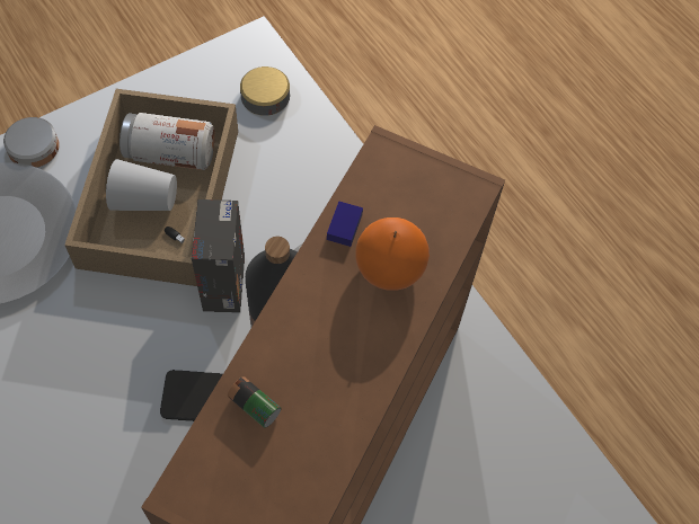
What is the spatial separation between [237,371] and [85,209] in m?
0.60

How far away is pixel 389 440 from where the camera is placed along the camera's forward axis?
124.8 cm

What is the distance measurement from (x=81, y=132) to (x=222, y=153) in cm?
27.7

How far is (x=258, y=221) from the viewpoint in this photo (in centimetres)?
156.2

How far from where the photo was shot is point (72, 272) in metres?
1.51

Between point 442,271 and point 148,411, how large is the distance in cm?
55.6

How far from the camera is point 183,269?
1460 mm

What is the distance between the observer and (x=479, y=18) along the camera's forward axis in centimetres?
271.6

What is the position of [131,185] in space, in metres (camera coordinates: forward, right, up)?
(1.498, -0.337, 0.119)

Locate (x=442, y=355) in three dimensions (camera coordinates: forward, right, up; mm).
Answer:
(1451, 138, -139)

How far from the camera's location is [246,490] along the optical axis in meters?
0.94

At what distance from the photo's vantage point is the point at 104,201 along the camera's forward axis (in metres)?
1.57

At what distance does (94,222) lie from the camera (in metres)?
1.54

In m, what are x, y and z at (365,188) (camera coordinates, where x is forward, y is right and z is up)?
(1.115, 0.019, 0.084)

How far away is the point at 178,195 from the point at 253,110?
0.20m

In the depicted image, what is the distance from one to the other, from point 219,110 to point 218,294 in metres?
0.34

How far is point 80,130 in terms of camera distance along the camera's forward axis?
163.7 cm
